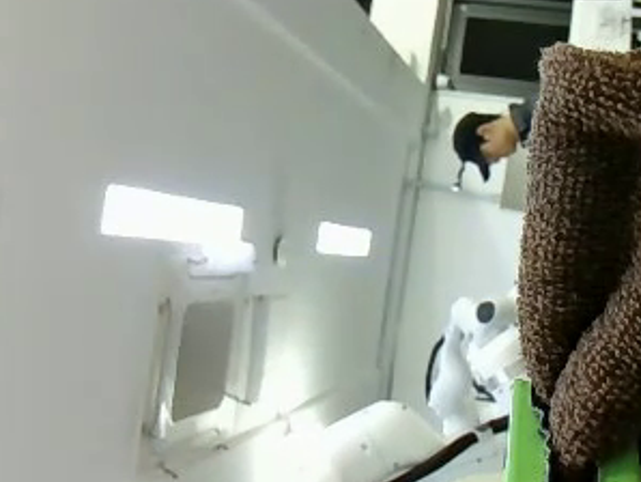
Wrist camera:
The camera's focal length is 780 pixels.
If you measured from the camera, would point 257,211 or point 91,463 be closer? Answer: point 91,463
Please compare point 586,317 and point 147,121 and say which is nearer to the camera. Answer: point 586,317
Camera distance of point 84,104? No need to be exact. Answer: approx. 2.4 m
